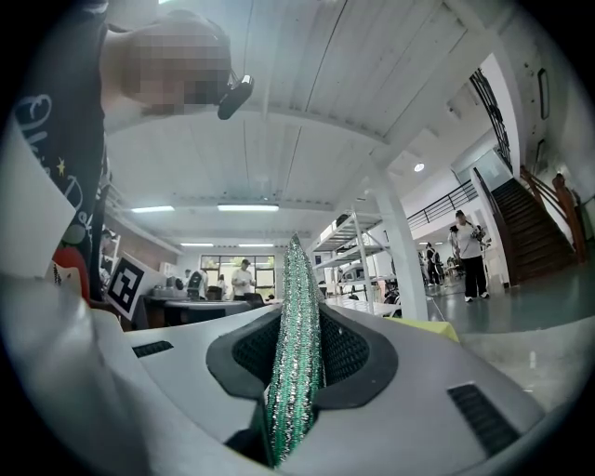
Operator: need distance point x=360, y=172 to point x=406, y=236
(in feet) A rough figure will do.
Robot: I get 5 ft.
Operator: need distance point x=193, y=244 to point x=348, y=178
(in feet) A rough figure will do.
Robot: I get 17 ft.
Operator: need distance point x=289, y=182 to point x=172, y=255
(in feet) A rough figure will do.
Robot: I get 19 ft.
Operator: Quick one: depth of point x=193, y=244? (in feet) A rough figure will do.
Robot: Around 14 ft.
Operator: I want to know how far point x=264, y=204 is from the camera. (in feet) A rough figure will do.
Robot: Maybe 9 ft.
Operator: Determine whether point x=360, y=172 or point x=406, y=236 is closer to the camera.
Robot: Point x=406, y=236, it seems.
Operator: At what distance from the camera does point x=172, y=255 appear? (in feet) A rough figure will do.
Robot: It's 15 ft away.
Operator: What distance is point x=348, y=178 from the camera at? (in feet) A rough figure will do.
Robot: I'd say 8 ft.
